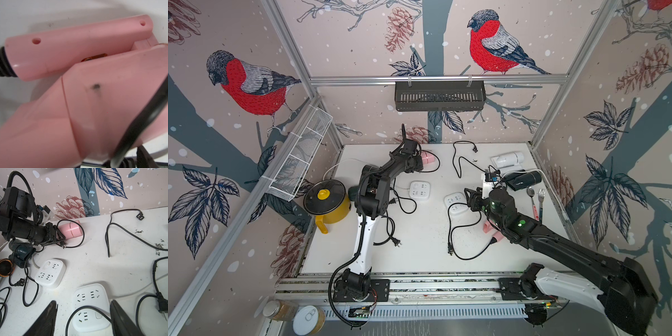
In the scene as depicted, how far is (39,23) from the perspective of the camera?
124 millimetres

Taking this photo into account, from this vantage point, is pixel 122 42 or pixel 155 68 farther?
pixel 122 42

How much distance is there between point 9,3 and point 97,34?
9.2 cm

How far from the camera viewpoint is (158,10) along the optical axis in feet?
0.443

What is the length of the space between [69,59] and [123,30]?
0.160 ft

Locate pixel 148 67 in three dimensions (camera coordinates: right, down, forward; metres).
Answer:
(0.037, -0.009, 0.059)

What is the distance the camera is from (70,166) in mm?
57

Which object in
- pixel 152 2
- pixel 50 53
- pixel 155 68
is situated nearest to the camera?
pixel 155 68

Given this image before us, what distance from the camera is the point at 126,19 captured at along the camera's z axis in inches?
3.71

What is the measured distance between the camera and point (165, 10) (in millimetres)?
136

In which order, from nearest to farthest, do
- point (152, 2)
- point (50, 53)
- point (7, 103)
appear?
point (50, 53) < point (7, 103) < point (152, 2)

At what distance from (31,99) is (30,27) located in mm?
64

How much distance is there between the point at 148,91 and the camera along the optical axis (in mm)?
57

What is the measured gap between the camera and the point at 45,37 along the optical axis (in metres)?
0.089

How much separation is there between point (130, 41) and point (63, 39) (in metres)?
0.056

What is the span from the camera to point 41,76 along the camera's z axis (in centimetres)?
9.9

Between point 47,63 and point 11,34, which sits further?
point 11,34

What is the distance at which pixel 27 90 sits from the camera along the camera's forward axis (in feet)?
0.379

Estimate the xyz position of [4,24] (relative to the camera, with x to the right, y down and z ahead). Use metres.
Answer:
(-0.069, -0.050, 0.121)

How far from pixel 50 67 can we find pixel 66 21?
0.059m

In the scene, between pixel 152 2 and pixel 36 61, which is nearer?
pixel 36 61

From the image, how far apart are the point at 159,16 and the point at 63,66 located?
0.457 ft

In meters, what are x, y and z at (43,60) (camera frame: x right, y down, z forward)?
(-0.027, -0.016, 0.089)
